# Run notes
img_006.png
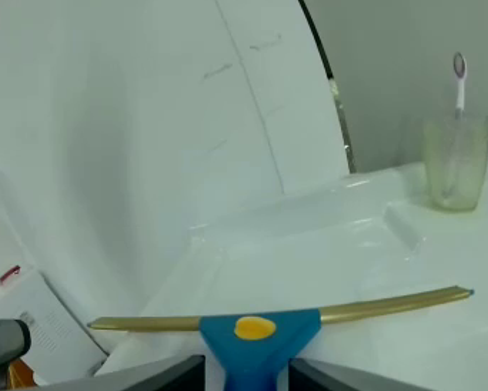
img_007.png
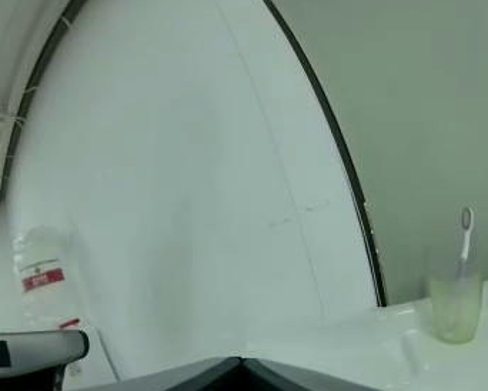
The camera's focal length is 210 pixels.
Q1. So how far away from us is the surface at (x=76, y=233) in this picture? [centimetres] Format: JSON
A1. {"answer_cm": 81.6}

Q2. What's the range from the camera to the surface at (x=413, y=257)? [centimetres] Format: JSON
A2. {"answer_cm": 37.2}

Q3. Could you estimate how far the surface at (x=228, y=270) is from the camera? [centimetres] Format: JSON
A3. {"answer_cm": 42.7}

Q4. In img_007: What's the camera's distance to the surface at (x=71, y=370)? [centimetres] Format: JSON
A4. {"answer_cm": 58.7}

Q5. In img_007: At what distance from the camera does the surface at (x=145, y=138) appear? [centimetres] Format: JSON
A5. {"answer_cm": 57.8}

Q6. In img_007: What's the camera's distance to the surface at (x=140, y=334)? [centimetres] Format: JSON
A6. {"answer_cm": 58.9}

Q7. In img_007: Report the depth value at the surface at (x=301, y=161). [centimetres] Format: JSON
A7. {"answer_cm": 37.0}

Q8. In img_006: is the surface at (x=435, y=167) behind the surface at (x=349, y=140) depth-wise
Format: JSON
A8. {"answer": false}

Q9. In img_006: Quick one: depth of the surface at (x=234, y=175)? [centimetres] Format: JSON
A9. {"answer_cm": 32.2}

